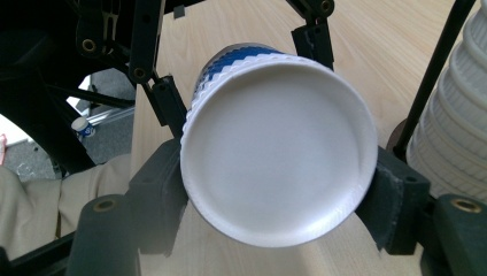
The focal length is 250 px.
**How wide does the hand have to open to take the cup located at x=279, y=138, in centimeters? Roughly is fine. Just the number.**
6

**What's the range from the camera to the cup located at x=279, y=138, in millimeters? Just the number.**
72

